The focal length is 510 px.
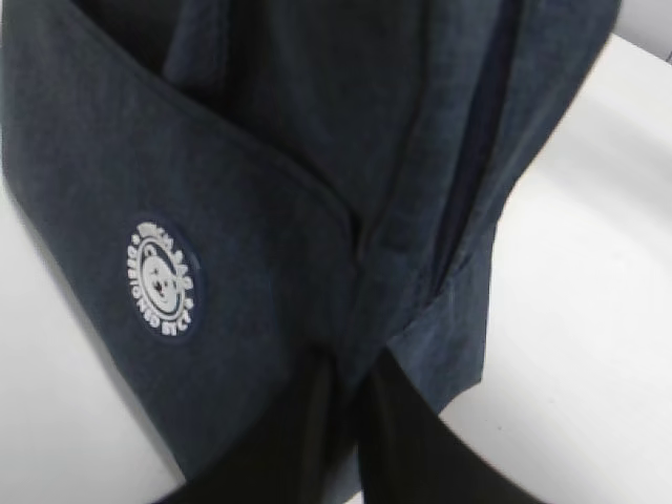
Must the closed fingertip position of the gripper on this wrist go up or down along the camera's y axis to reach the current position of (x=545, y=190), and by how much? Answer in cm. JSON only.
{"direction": "up", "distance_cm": 6.7}

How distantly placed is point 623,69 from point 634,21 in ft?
0.401

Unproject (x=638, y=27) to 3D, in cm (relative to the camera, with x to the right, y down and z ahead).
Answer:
(40.5, -27.7, 69.7)

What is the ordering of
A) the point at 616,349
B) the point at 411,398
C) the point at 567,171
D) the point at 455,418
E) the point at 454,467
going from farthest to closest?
the point at 567,171, the point at 616,349, the point at 455,418, the point at 411,398, the point at 454,467

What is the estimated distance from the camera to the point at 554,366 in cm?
24.6

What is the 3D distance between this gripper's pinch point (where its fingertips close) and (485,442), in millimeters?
113

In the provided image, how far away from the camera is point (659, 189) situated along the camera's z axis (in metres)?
0.410

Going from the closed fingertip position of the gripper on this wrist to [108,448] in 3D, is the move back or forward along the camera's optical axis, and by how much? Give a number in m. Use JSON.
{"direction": "forward", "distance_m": 0.050}

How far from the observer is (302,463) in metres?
0.071

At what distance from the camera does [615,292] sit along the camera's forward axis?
0.299 metres

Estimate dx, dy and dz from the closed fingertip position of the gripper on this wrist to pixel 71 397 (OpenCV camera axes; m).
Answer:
(-0.094, 0.021, 0.060)

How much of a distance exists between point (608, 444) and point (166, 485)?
177 millimetres

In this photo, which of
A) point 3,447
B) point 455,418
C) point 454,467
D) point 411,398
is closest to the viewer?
point 454,467

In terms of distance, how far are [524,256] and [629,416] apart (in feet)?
0.331

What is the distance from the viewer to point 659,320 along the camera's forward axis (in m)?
0.290

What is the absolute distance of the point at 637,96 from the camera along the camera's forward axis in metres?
0.567

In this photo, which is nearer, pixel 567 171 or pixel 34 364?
pixel 34 364

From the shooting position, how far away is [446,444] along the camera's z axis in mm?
78

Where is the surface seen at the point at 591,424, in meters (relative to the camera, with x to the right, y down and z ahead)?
(0.111, 0.082, 0.225)

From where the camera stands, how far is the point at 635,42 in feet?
2.315

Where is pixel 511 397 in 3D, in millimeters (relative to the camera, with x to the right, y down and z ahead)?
(76, 71, 226)

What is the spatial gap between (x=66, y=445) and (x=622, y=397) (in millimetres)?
231

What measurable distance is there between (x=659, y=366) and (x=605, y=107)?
335 mm

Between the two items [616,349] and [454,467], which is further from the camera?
[616,349]

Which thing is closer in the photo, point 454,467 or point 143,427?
point 454,467

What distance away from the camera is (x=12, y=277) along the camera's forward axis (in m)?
0.210

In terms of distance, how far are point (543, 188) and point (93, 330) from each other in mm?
302
